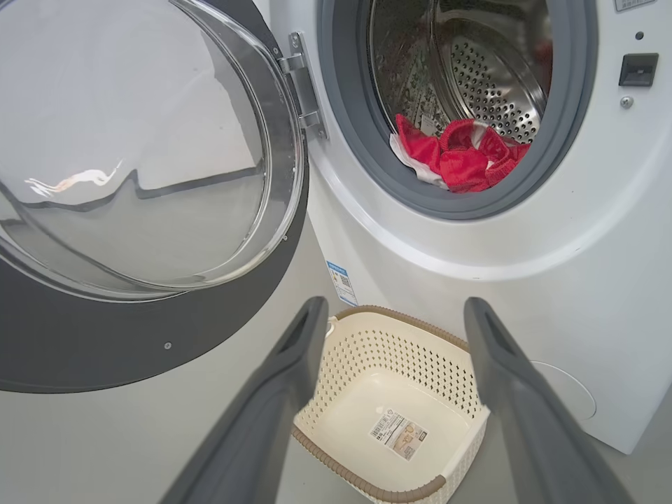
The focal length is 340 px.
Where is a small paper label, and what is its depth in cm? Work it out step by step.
Position in the image: (399, 432)
Edges: (379, 420), (419, 447)
Size in the image = √((419 − 379)² + (447 − 420)²) = 48 px
Actual size ≈ 7.0 cm
Depth = focal length × actual size ÷ size in the image = 340 × 7.0 ÷ 48 = 49.6 cm
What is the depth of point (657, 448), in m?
0.420
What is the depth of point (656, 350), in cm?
31.0
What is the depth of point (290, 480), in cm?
47.2
